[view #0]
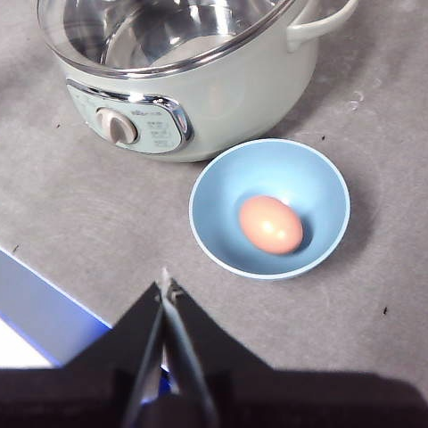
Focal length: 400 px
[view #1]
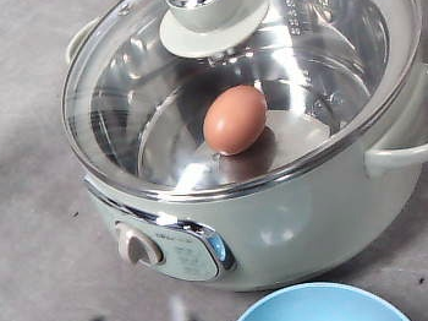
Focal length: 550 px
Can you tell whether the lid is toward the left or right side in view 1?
right

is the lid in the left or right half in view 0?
left

